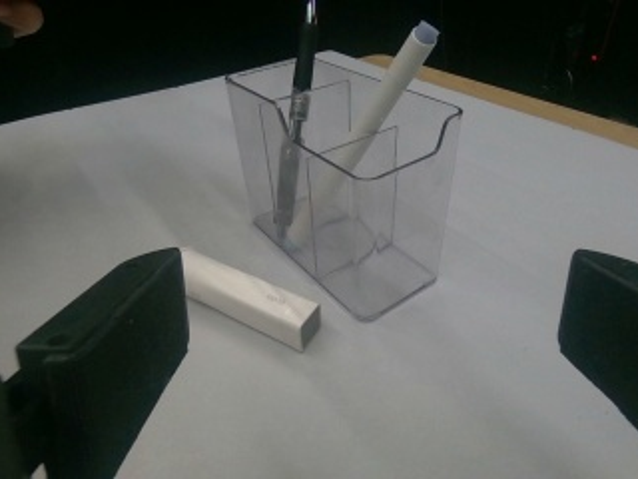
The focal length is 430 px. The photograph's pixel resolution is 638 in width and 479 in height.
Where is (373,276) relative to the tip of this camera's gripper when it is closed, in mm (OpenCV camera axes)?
(16, 10, 100)

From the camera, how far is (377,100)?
0.706 feet

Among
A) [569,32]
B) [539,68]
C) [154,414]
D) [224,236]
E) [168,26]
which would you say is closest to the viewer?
[154,414]

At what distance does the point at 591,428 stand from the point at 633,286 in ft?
0.443

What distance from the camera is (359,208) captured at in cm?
18.3

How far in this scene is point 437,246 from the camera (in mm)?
231

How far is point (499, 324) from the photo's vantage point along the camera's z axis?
0.223 metres

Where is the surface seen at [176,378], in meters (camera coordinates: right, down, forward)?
(-0.068, 0.066, 0.207)

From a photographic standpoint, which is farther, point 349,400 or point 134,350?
point 349,400

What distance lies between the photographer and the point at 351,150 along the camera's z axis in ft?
0.720

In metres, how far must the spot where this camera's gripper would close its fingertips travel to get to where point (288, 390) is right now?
0.108

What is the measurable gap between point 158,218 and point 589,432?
28.6cm

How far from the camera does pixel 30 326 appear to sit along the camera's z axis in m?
0.238

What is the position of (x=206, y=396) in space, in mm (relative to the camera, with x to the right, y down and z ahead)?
(-52, 72, 198)

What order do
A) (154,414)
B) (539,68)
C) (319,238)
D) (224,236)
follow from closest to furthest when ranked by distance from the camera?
1. (154,414)
2. (319,238)
3. (224,236)
4. (539,68)

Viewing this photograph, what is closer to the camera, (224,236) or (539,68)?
(224,236)

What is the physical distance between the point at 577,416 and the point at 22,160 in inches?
18.56

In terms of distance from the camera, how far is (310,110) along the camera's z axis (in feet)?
0.802

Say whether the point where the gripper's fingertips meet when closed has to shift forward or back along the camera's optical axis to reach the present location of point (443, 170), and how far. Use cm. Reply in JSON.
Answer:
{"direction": "forward", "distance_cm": 8.8}

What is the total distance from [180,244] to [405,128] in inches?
6.51

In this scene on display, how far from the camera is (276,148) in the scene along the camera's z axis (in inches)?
8.90

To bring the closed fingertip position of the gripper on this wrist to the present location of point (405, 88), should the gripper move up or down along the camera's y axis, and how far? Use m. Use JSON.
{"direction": "up", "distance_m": 0.083}

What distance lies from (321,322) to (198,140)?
270 millimetres

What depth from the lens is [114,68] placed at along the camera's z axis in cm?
93.6

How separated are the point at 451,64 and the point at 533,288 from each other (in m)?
1.466

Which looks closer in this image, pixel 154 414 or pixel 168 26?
pixel 154 414

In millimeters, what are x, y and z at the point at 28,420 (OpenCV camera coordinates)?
(-36, 23, 54)
